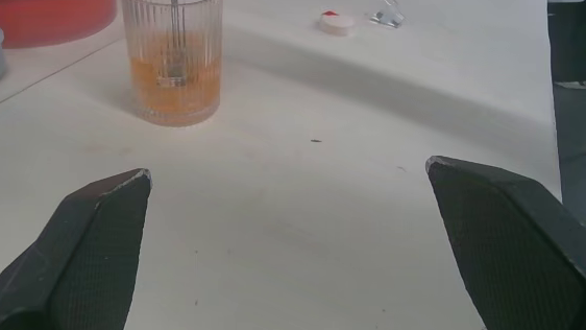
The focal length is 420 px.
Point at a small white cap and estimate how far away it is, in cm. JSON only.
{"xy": [337, 24], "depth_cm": 44.5}
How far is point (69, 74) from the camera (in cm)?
35.6
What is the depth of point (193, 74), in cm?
28.8
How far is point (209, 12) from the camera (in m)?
0.268
